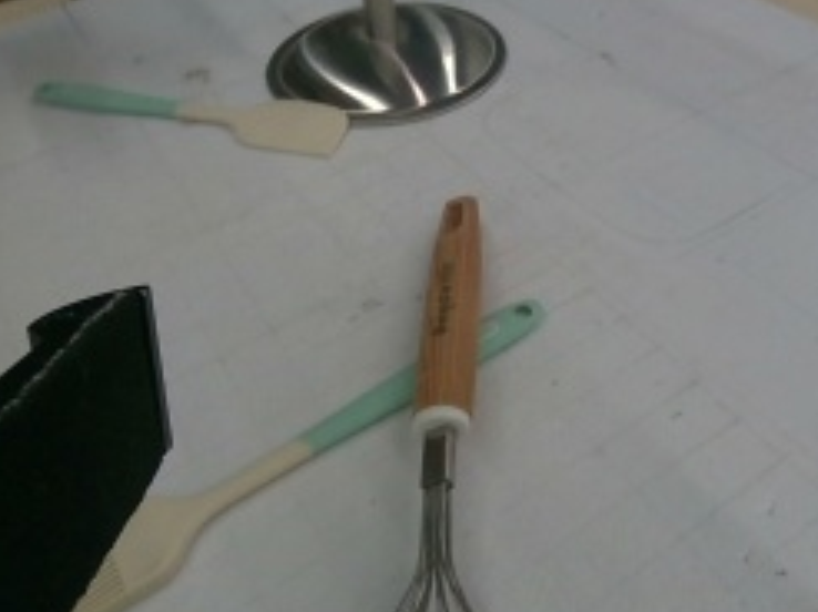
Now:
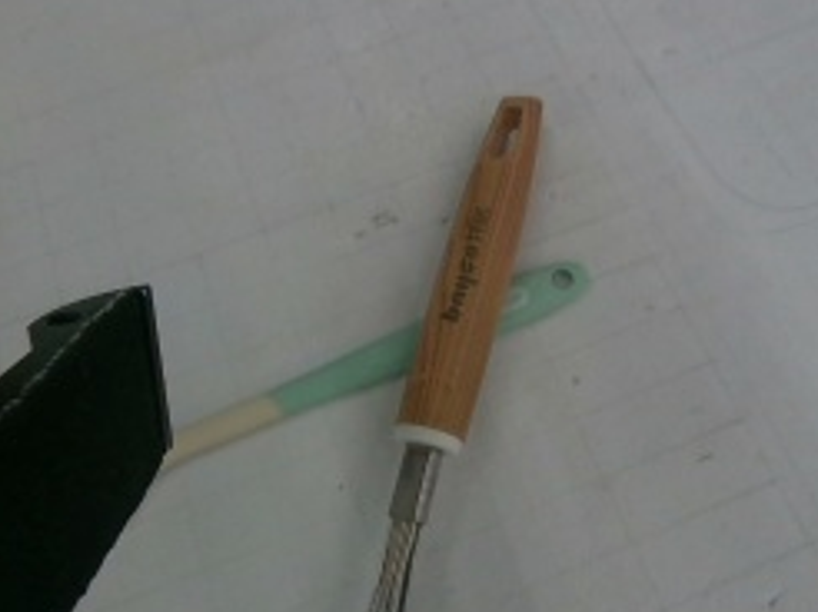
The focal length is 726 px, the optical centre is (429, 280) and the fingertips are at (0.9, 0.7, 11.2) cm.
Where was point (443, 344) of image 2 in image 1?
[438, 350]
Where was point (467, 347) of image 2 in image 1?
[457, 349]
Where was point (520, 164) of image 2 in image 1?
[470, 239]
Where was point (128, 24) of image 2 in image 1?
[142, 219]
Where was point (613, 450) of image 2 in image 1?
[600, 425]
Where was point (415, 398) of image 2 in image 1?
[424, 391]
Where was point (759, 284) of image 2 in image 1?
[678, 291]
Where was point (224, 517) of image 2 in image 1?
[272, 546]
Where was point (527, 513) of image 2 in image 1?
[541, 486]
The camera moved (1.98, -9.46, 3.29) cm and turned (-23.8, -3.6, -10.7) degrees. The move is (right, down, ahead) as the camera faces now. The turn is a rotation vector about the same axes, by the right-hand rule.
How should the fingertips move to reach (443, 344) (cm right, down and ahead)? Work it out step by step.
In image 1: (438, 350)
Lens distortion: small
Without the rotation = (438, 350) rotated by (23.8, 3.6, 10.7) degrees = (501, 47)
Disparity in y = 47 − 344 = -297 px
Pixels from centre = 47 − 280 = -233 px
Depth = (focal length × move down − pixels from centre × move ahead) ÷ disparity = (726 × (-9.46) − (-233) × 3.29) ÷ (-297) = (-6867.96 − (-766.57)) ÷ (-297) = -6101.39 ÷ (-297) = 20.5 cm
Right of the camera = (x − centre x) × depth ÷ focal length = (443 − 429) × 20.5 ÷ 726 = 0.4 cm
Down from the camera = (y − centre y) × depth ÷ focal length = (344 − 280) × 20.5 ÷ 726 = 1.8 cm
From the fingertips = (right, down, depth) − fingertips = (0.4, 1.8, 20.5) − (0.9, 0.7, 11.2) = (-0.5, 1.1, 9.3) cm
Would closing now pinch that exact spot? no
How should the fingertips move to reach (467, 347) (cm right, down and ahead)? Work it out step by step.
In image 1: (457, 349)
Lens distortion: small
Without the rotation = (457, 349) rotated by (23.8, 3.6, 10.7) degrees = (521, 49)
Disparity in y = 49 − 347 = -298 px
Pixels from centre = 49 − 280 = -231 px
Depth = (focal length × move down − pixels from centre × move ahead) ÷ disparity = (726 × (-9.46) − (-231) × 3.29) ÷ (-298) = (-6867.96 − (-759.99)) ÷ (-298) = -6107.97 ÷ (-298) = 20.5 cm
Right of the camera = (x − centre x) × depth ÷ focal length = (467 − 429) × 20.5 ÷ 726 = 1.1 cm
Down from the camera = (y − centre y) × depth ÷ focal length = (347 − 280) × 20.5 ÷ 726 = 1.9 cm
From the fingertips = (right, down, depth) − fingertips = (1.1, 1.9, 20.5) − (0.9, 0.7, 11.2) = (0.2, 1.2, 9.3) cm
Would closing now pinch that exact spot? no
